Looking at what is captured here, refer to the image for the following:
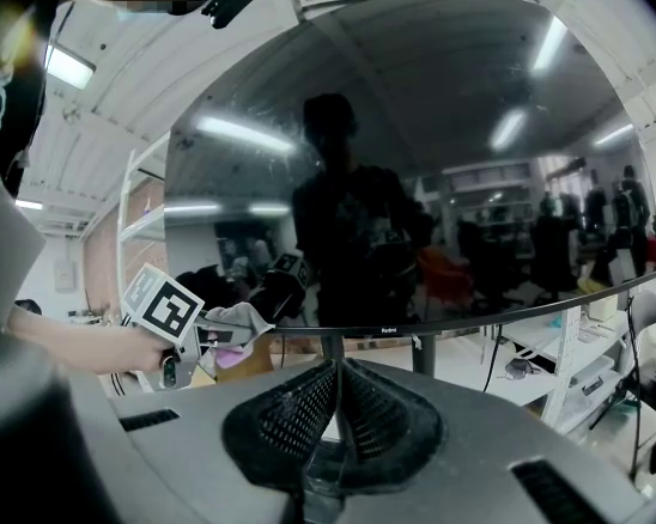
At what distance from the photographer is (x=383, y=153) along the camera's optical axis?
0.217 m

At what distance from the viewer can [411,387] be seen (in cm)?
6.4

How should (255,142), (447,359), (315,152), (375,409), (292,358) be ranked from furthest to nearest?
(292,358)
(447,359)
(255,142)
(315,152)
(375,409)

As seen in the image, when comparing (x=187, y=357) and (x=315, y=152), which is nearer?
(x=187, y=357)

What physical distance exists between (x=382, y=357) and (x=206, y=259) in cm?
100.4

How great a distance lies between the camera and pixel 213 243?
36.4 centimetres

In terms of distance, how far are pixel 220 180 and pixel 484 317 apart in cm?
52.4

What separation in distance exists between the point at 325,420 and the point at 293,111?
1.317ft

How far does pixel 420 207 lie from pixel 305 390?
0.226 metres

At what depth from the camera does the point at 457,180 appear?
0.605 ft

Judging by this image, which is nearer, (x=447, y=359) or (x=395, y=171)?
(x=395, y=171)

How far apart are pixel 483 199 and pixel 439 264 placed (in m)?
0.102

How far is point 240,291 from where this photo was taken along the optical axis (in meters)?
0.341

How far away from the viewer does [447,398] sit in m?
0.052

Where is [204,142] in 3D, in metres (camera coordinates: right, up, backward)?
(-0.313, 0.300, -0.364)

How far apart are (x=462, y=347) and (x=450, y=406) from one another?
1.101m

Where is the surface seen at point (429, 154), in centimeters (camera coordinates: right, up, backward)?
(12.8, 14.1, -19.5)

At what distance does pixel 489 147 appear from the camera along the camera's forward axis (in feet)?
0.529

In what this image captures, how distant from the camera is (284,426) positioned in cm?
5.9

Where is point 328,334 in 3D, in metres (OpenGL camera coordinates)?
(0.000, -0.115, -0.273)

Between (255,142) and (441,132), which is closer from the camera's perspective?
(441,132)

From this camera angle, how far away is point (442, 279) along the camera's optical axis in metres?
0.202

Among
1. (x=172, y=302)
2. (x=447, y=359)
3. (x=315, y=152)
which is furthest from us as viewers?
(x=447, y=359)
